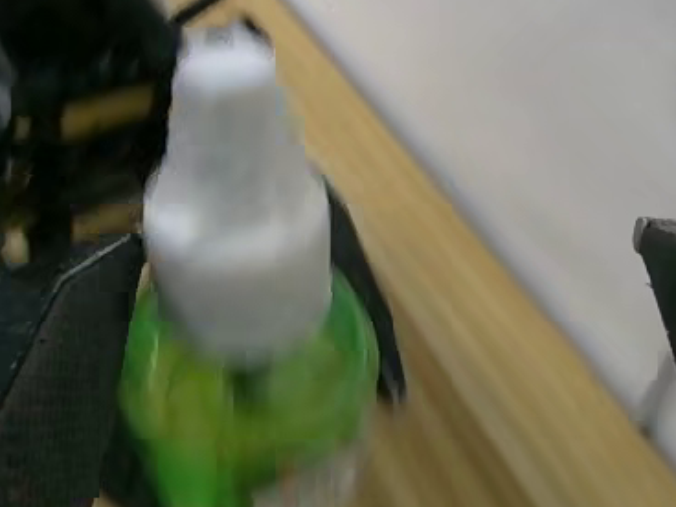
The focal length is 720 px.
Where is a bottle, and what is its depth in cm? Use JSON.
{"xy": [250, 366], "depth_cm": 10.5}
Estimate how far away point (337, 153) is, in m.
0.414
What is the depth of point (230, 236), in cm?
9.3
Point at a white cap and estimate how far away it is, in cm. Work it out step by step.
Position in the image: (237, 206)
Endpoints: (144, 216), (320, 181)
Span in pixels = sqrt((320 - 144)^2 + (216 - 181)^2) = 179 px
True span ≈ 2.4 cm
Depth = focal length * true span / span in pixels = 720 * 2.4 / 179 = 9.7 cm
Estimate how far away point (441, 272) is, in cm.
34.6
